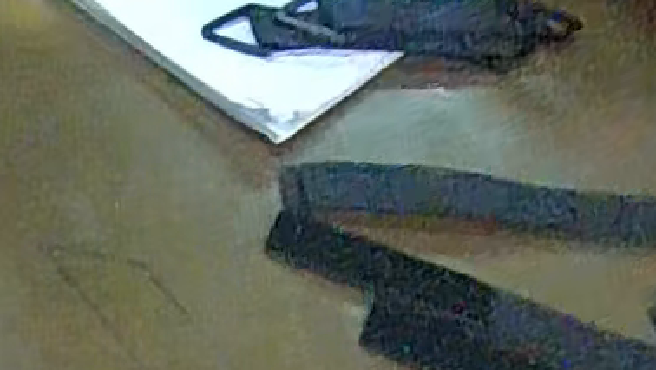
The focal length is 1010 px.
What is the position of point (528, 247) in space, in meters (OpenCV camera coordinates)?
(0.083, 0.027, 0.442)

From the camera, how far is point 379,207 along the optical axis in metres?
0.433

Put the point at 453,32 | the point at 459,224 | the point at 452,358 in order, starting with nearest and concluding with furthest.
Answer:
the point at 452,358, the point at 459,224, the point at 453,32

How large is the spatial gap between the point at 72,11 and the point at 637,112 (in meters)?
0.276

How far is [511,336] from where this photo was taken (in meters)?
0.412

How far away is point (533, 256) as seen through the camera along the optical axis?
44.1cm

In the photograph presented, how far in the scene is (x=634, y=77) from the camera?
531 mm

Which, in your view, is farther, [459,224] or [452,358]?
[459,224]

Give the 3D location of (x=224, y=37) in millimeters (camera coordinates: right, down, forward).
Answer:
(-47, -67, 466)

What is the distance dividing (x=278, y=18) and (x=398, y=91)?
0.214 ft

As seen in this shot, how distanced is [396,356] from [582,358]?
0.076 meters

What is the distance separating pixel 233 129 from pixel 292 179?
0.035 m

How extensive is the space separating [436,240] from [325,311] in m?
0.062

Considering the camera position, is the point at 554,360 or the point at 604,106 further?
the point at 604,106

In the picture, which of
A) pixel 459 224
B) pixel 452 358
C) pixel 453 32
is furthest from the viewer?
pixel 453 32

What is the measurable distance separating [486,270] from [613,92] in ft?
0.470

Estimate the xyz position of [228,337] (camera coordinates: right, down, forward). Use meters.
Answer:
(-0.038, 0.058, 0.379)

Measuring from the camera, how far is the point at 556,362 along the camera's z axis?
409mm

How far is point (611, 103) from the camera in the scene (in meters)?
0.518

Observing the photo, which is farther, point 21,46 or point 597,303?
point 21,46

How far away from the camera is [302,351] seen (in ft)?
1.256

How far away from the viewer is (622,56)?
0.536 metres

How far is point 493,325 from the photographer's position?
0.413m
